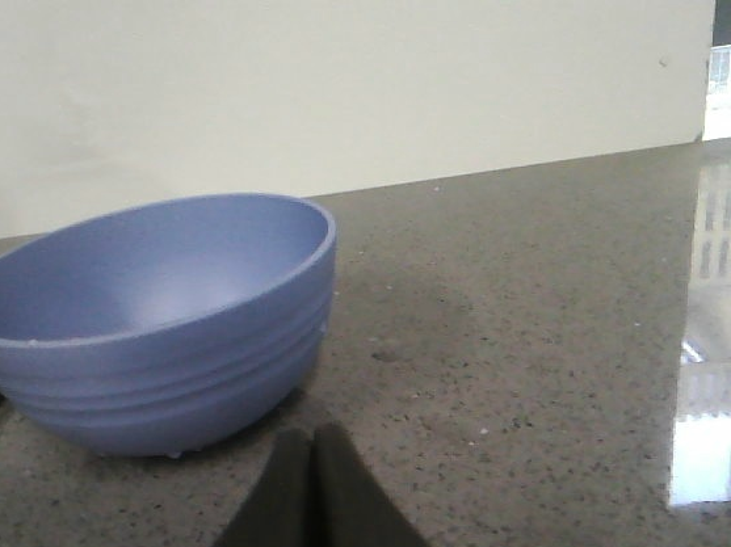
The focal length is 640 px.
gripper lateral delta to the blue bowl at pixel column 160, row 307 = 3.0in to the left
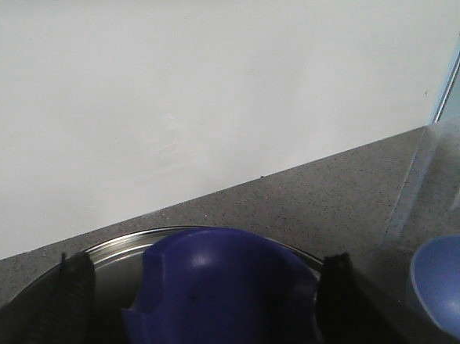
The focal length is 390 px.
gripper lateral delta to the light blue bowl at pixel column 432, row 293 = 7.3in to the right
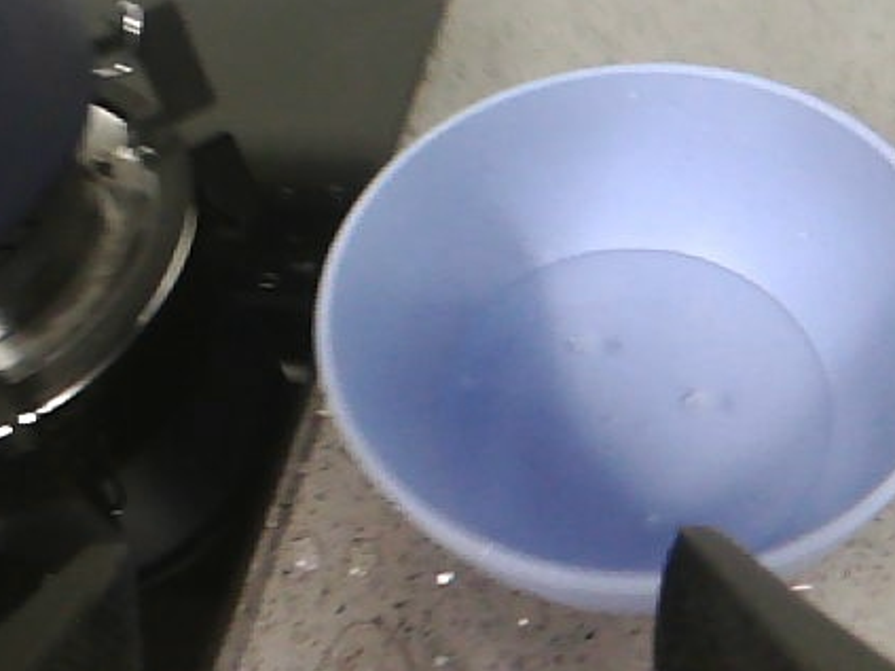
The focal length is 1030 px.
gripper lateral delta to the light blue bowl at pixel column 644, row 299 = 2.9in to the right
